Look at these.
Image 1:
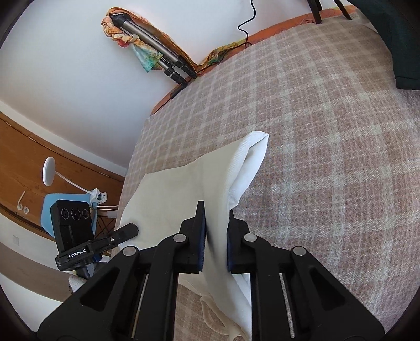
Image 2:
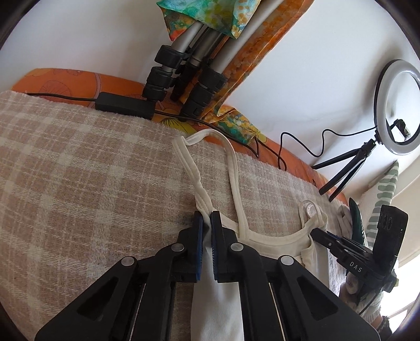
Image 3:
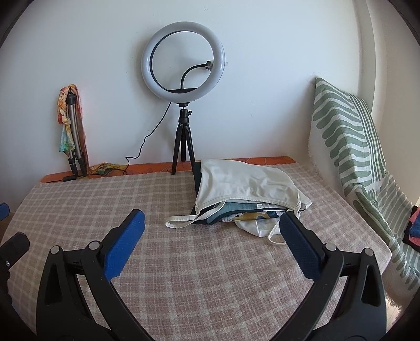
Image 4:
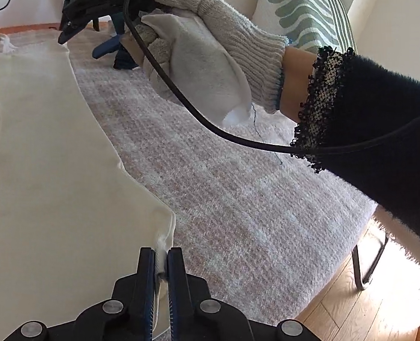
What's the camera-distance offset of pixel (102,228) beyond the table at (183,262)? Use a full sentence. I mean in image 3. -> Relative to the camera, pixel (102,228) is deeper than the table at (183,262) by 4.1 cm.
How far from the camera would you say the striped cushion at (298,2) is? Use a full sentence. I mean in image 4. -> The scene depth at the striped cushion at (298,2) is 65.6 cm.
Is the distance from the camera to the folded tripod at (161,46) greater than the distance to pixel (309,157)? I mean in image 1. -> yes
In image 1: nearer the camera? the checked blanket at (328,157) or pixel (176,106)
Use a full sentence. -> Of the checked blanket at (328,157) and pixel (176,106), the one in front from the camera's view is the checked blanket at (328,157).
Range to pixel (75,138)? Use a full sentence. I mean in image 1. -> The camera sees pixel (75,138) at a depth of 106.7 cm.
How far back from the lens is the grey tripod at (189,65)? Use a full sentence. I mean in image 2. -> The distance between the camera and the grey tripod at (189,65) comes out to 14.5 cm.
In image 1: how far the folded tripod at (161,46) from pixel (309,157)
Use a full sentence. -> distance from the folded tripod at (161,46) to pixel (309,157) is roughly 41.6 cm
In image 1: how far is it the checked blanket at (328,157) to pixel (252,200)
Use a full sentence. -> The distance of the checked blanket at (328,157) from pixel (252,200) is about 8.2 cm.
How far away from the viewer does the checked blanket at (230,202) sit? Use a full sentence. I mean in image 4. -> Seen from the camera, the checked blanket at (230,202) lies at a depth of 21.4 cm.
